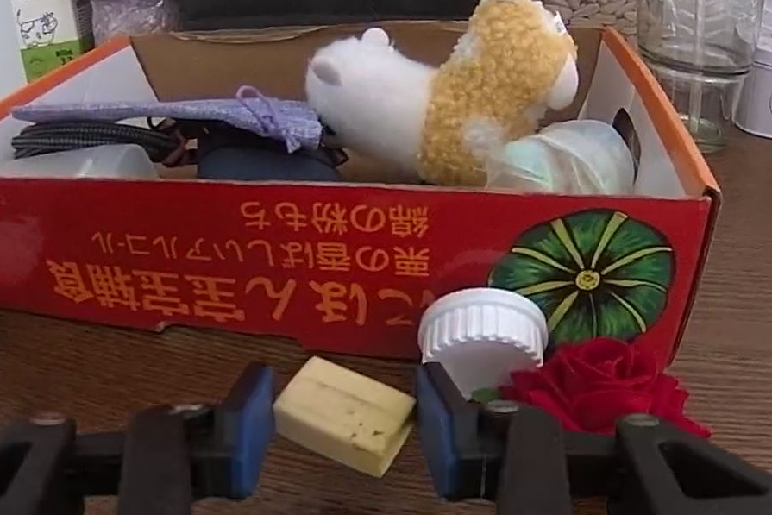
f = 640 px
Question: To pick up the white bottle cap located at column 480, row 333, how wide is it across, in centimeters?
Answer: Looks like 3.8 cm.

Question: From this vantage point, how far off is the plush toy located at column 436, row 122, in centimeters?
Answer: Maybe 29.9 cm.

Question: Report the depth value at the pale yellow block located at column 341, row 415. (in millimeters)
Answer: I'd say 137 mm.

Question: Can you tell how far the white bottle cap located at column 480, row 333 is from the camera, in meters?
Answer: I'd estimate 0.184 m.

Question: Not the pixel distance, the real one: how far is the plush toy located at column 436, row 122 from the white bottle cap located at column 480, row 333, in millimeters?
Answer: Close to 141 mm.

